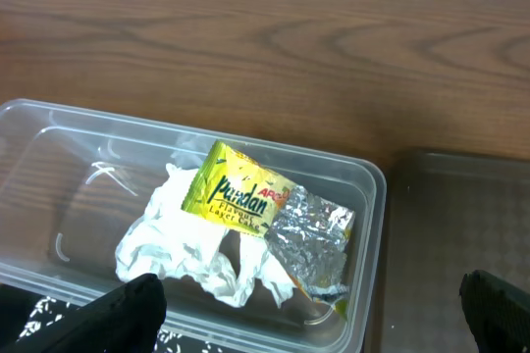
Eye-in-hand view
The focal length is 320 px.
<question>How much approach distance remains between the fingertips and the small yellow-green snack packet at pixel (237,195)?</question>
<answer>13.9 cm.</answer>
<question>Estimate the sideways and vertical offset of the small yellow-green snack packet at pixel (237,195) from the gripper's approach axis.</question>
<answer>The gripper should go 5.5 cm to the left and 4.7 cm down.</answer>
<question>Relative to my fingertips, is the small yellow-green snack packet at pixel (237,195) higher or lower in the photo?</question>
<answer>In the photo, the small yellow-green snack packet at pixel (237,195) appears higher than the fingertips.</answer>
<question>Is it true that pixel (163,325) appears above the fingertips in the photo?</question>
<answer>No.</answer>
